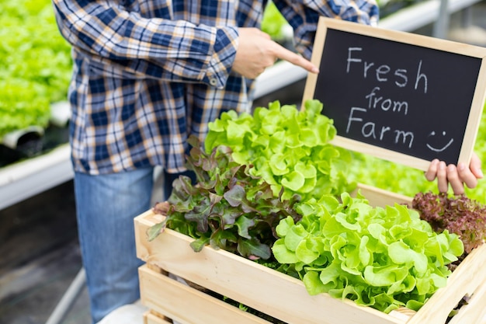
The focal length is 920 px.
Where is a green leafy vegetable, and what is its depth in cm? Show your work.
Pixel: (366, 252)
Endpoints: (279, 236), (449, 270)
Apparent size = √((449 − 279)² + (270 − 236)²) = 173 px
Physical size ≈ 21.0 cm
Depth = focal length × physical size ÷ apparent size = 920 × 21.0 ÷ 173 = 111.7 cm
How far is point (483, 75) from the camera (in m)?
1.265
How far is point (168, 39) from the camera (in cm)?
135.4
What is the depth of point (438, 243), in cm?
111.7
